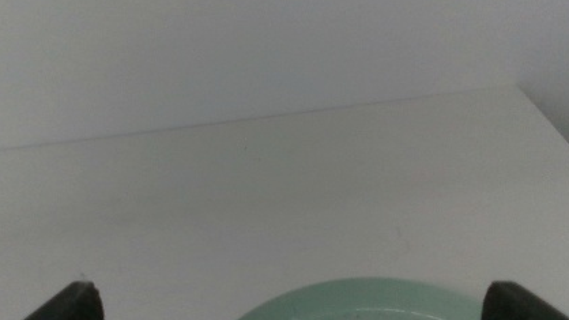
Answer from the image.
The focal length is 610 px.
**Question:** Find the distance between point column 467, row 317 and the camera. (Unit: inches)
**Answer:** ~13.4 in

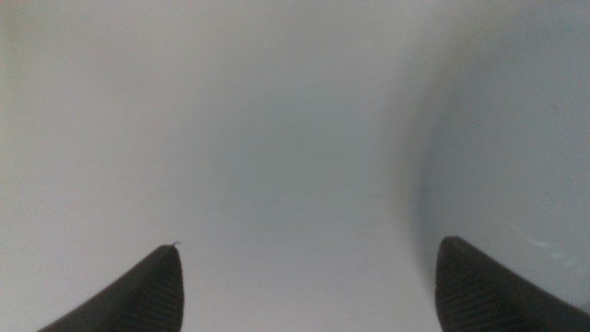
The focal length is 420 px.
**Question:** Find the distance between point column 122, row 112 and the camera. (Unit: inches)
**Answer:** ~6.6 in

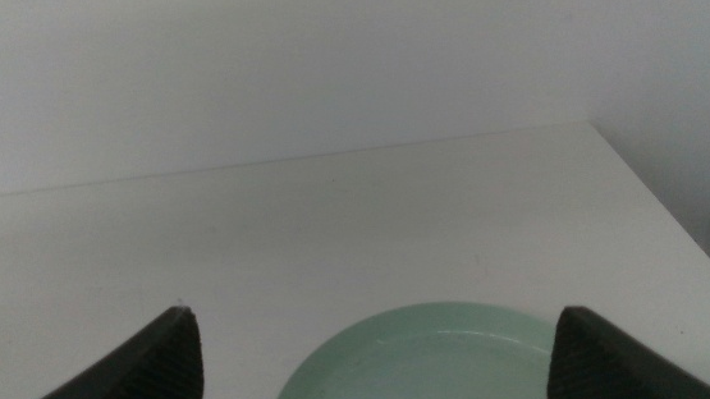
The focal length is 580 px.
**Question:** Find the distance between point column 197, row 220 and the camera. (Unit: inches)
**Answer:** ~21.7 in

